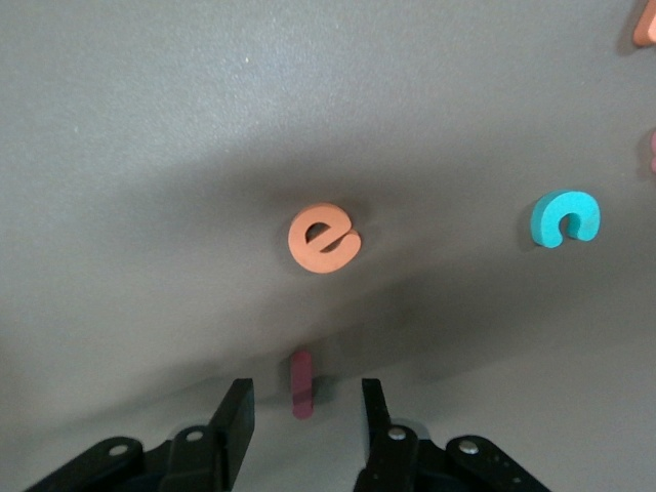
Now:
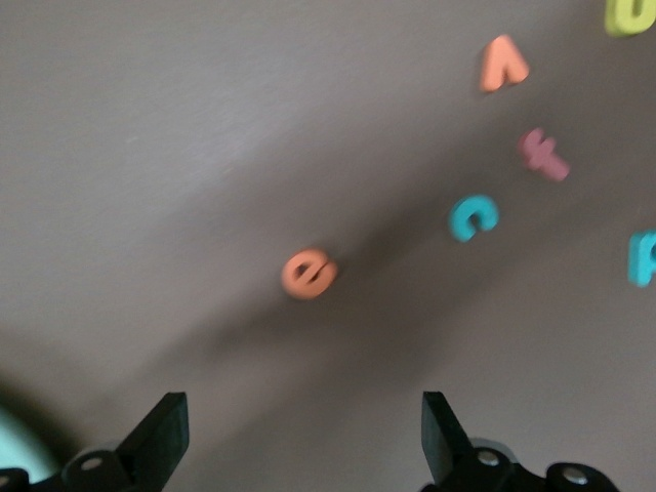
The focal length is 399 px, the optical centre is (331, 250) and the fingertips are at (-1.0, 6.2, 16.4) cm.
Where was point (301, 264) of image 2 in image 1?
[315, 224]
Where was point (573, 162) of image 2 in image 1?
out of view
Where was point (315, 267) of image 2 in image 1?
[334, 233]
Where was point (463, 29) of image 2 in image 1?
out of view
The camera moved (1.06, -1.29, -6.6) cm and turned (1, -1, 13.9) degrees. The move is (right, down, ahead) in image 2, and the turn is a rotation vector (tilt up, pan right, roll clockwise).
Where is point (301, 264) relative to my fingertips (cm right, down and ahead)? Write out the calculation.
Match in image 1: (315, 224)
Lens distortion: small
Corrected for the turn = (315, 224) rotated by (-1, 1, -13.9) degrees = (317, 235)
Disparity in y = 235 - 264 = -29 px
Pixels from centre = 235 - 250 = -15 px
Depth = (focal length * move down - pixels from centre * move ahead) / disparity = (399 * (-1.29) - (-15) * (-6.6)) / (-29) = (-514.71 - 99) / (-29) = -613.71 / (-29) = 21.2 cm
Right of the camera = (x - centre x) * depth / focal length = (301 - 331) * 21.2 / 399 = -1.6 cm
Down from the camera = (y - centre y) * depth / focal length = (264 - 250) * 21.2 / 399 = 0.7 cm
From the fingertips = (right, down, depth) - fingertips = (-1.6, 0.7, 21.2) - (-1.0, 6.2, 16.4) = (-0.6, -5.5, 4.8) cm
Between the fingers? no
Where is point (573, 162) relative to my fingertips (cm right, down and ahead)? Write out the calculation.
Match in image 1: out of view, so can't triangulate
Depth ~ 22.5 cm
Right of the camera ~ 13.8 cm
Down from the camera ~ -5.0 cm
From the fingertips = (right, down, depth) - fingertips = (13.8, -5.0, 22.5) - (-1.0, 6.2, 16.4) = (14.8, -11.2, 6.1) cm
Between the fingers? no
